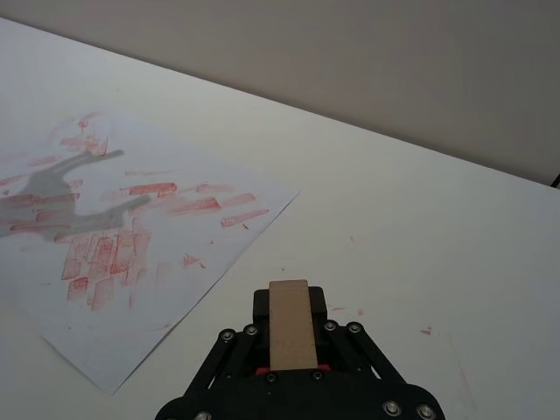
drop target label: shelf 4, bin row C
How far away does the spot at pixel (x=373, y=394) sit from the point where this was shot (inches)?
4.0 inches
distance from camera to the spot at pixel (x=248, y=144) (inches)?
15.2 inches
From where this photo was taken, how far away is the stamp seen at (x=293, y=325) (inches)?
5.5 inches
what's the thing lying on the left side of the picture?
sheet of paper with red marks
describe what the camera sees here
A black gripper at the bottom of the view holds a tan rectangular block over a white tabletop. To the left is a sheet of white paper covered in red smudgy marks, with a shadow falling across it. A plain pale wall runs behind the table.
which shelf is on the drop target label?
shelf 4
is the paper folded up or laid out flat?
laid out flat
